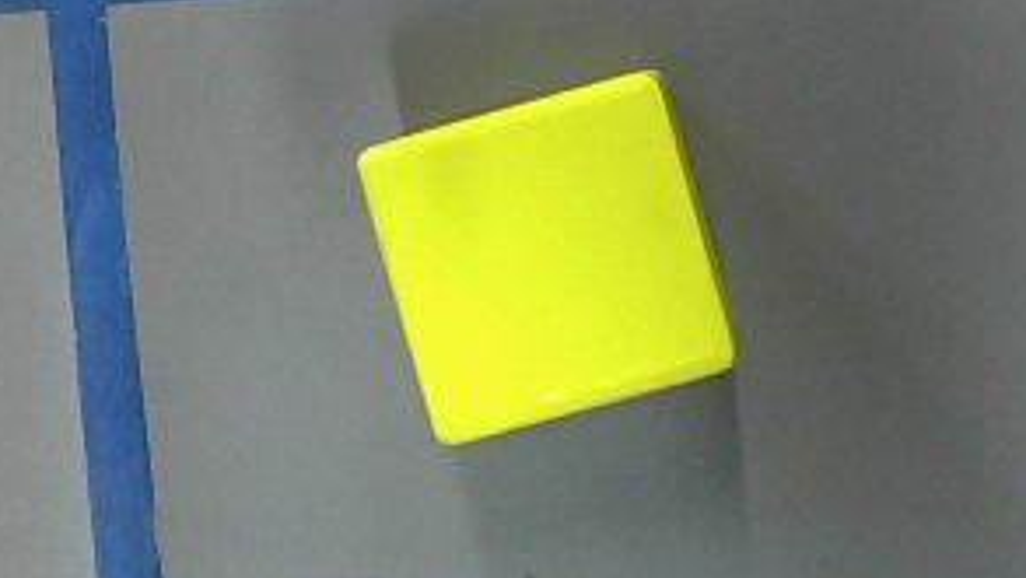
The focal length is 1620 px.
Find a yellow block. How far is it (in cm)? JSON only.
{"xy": [548, 257], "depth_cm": 24.8}
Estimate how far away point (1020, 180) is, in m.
0.302
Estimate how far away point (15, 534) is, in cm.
30.2
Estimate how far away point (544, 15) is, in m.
0.300
